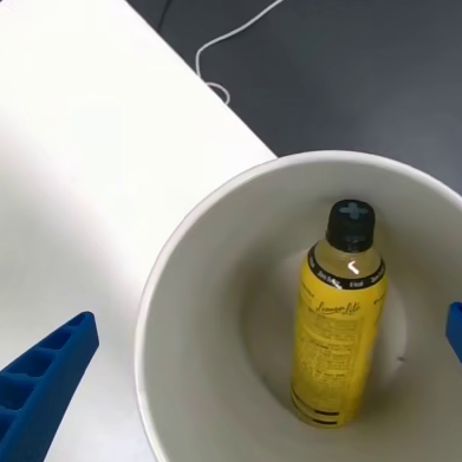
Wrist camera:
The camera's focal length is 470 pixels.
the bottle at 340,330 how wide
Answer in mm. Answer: approximately 60 mm
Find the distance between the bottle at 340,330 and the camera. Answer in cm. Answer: approximately 32.3 cm
